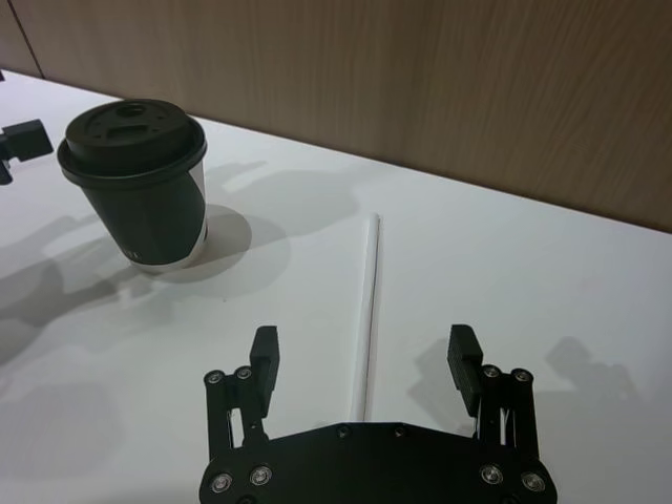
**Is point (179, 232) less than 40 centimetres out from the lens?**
yep

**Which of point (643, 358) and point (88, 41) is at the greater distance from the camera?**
point (88, 41)

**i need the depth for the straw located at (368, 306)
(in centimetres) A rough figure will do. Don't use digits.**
twenty-nine centimetres

